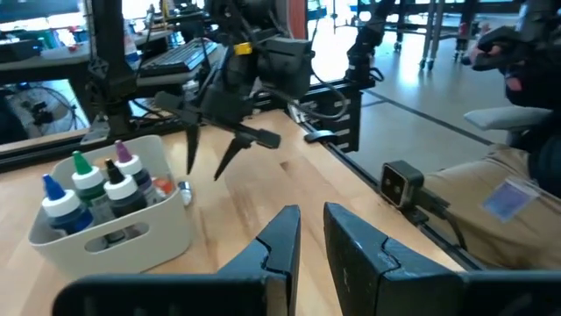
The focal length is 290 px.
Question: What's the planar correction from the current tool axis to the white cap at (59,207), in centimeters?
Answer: It's 22.1 centimeters to the left and 7.6 centimeters down in the gripper's frame.

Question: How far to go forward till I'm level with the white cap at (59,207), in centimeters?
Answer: 13.6 centimeters more.

